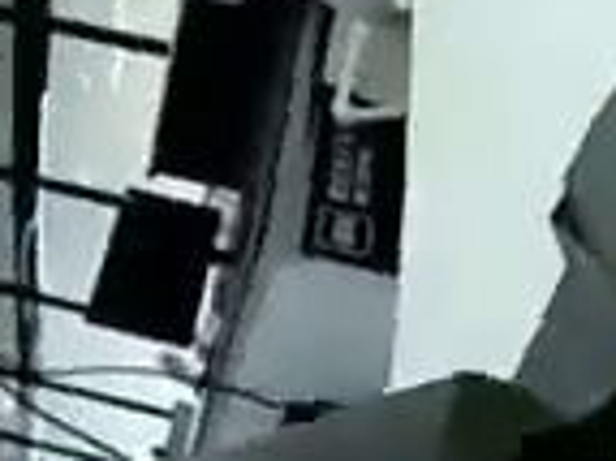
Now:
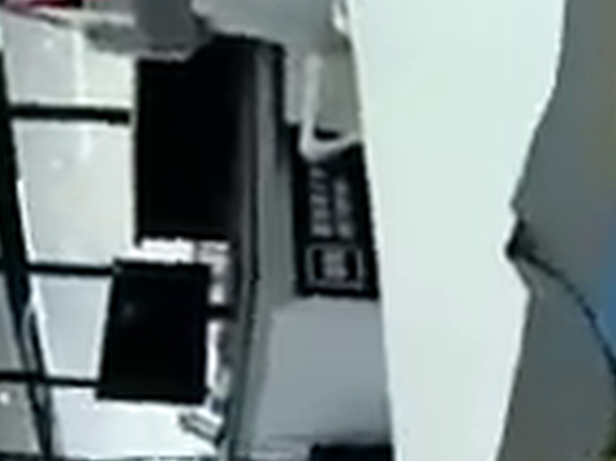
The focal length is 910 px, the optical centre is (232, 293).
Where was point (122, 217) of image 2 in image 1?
[141, 149]
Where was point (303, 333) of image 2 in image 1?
[302, 292]
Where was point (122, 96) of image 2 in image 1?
[164, 29]
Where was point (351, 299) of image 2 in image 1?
[355, 266]
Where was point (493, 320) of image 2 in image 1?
[522, 289]
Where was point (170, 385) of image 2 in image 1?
[158, 323]
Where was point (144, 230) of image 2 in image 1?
[159, 166]
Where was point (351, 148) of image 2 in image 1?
[386, 118]
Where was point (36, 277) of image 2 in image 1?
[44, 193]
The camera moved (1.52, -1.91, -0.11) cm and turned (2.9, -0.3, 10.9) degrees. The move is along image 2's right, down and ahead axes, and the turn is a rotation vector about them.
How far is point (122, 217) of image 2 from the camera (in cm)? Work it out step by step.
Match in image 1: (141, 149)
Lens distortion: small
Without the rotation = (141, 149) rotated by (-2.9, 0.3, -10.9) degrees = (125, 215)
Shift in x = 125 - 122 = 3 px, too small to triangulate
Depth ≈ 425.4 cm
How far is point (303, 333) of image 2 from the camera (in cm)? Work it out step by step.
Match in image 1: (302, 292)
Lens distortion: small
Without the rotation = (302, 292) rotated by (-2.9, 0.3, -10.9) degrees = (310, 324)
Shift in y = 324 - 333 = -9 px, too small to triangulate
Depth ≈ 218.2 cm
